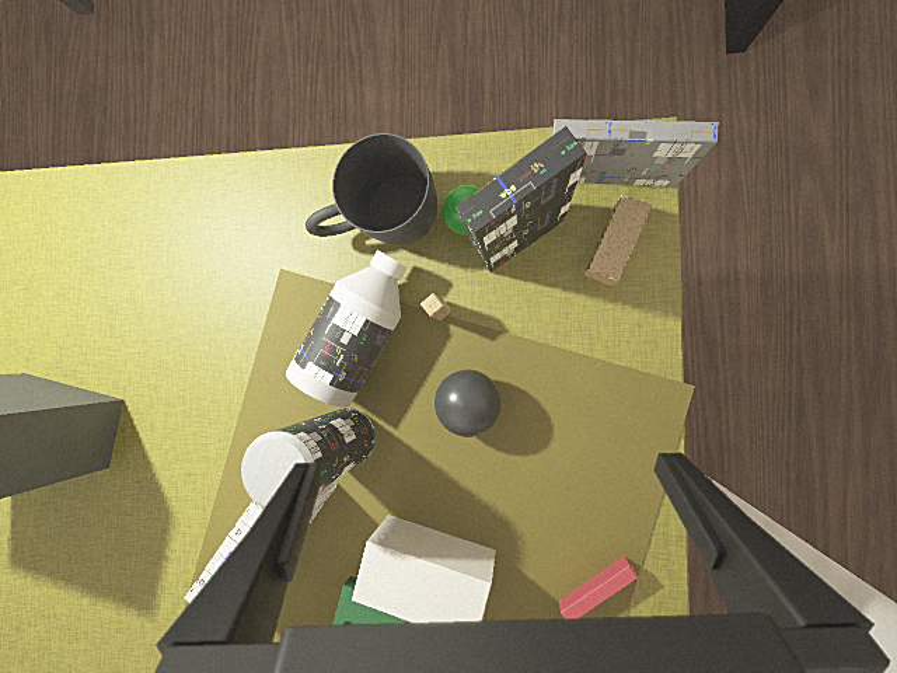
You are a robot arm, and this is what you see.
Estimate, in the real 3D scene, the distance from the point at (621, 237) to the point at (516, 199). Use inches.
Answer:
5.6
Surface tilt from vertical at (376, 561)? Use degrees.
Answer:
90
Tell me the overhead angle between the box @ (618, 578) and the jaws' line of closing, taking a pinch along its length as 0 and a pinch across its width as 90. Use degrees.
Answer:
36
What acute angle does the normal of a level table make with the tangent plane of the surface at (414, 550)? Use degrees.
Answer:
1
